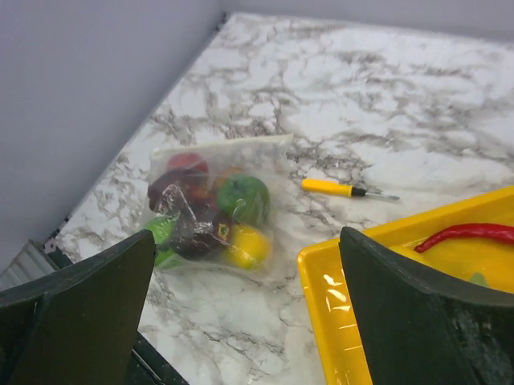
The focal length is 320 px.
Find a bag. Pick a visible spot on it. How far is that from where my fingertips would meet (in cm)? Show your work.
Where the fingertips would meet: pixel (246, 235), depth ~ 14.9 cm
Bag: pixel (213, 196), depth ~ 43.7 cm
Ahead = object depth - fingertip depth = 43.7 - 14.9 = 28.8 cm
Right of the fingertips ~ -5.7 cm
Down from the fingertips ~ -1.6 cm
Straight-line distance = sqrt(ahead**2 + right**2 + down**2) = sqrt(28.8**2 + (-5.7)**2 + (-1.6)**2) = 29.4 cm
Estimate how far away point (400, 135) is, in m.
0.503
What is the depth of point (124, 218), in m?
0.628
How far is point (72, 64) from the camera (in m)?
0.624
